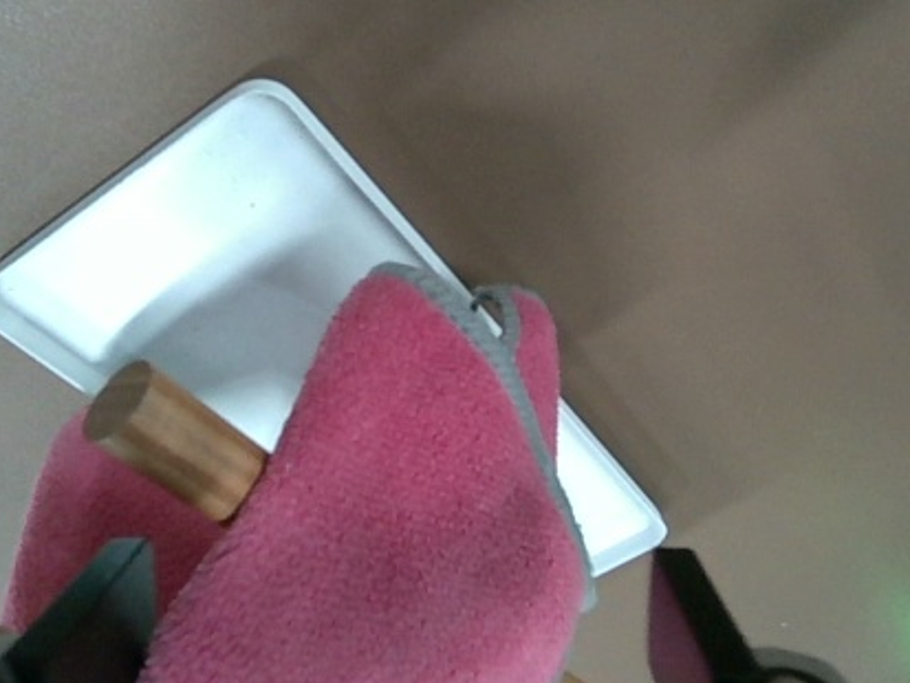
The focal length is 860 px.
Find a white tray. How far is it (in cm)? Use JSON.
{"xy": [208, 265], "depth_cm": 23.5}
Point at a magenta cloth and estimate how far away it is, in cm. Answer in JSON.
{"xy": [364, 637], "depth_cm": 15.1}
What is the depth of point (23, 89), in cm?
20.2
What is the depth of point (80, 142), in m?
0.212
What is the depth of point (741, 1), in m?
0.218
